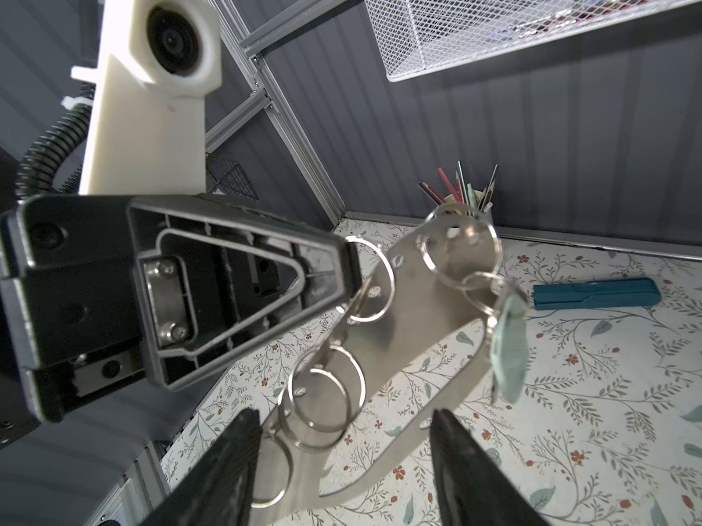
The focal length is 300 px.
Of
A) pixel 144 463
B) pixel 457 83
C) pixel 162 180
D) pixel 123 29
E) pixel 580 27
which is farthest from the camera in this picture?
pixel 144 463

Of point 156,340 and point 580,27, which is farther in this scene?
point 580,27

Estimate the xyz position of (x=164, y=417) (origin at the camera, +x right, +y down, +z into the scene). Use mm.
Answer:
(-436, 338, 686)

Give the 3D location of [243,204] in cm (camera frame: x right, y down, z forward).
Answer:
(-4.4, -2.3, 11.9)

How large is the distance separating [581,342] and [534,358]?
6.4cm

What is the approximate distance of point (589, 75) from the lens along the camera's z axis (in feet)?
1.226

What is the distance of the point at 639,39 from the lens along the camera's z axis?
32.8 centimetres

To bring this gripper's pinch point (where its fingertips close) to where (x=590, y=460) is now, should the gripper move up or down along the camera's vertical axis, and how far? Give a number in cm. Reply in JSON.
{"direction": "down", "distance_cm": 16.3}

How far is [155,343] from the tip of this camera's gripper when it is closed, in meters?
0.069

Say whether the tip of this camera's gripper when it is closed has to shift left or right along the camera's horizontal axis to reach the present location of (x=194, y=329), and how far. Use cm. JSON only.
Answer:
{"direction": "left", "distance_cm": 5.4}

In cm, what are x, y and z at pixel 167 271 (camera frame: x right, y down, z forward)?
(-6.4, 0.3, 10.2)

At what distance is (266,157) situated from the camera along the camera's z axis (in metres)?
0.746

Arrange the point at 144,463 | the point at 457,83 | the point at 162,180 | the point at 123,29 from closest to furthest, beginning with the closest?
the point at 123,29
the point at 162,180
the point at 457,83
the point at 144,463

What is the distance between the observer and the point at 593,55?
1.174 feet

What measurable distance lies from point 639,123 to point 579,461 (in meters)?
0.397

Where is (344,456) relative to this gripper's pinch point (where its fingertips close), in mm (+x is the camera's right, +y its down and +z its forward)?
(-9, 235, 372)

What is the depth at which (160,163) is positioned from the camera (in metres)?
0.121

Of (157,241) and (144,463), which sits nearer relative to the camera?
(157,241)

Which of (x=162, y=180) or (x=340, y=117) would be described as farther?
(x=340, y=117)

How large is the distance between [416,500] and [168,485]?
494 millimetres

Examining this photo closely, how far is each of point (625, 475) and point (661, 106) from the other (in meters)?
0.400

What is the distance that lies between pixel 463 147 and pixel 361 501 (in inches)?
22.22

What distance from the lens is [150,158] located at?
11.8cm

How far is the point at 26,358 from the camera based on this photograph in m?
0.089

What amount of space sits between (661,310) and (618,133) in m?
0.229

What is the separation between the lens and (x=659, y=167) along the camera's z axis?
405mm

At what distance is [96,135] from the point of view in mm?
104
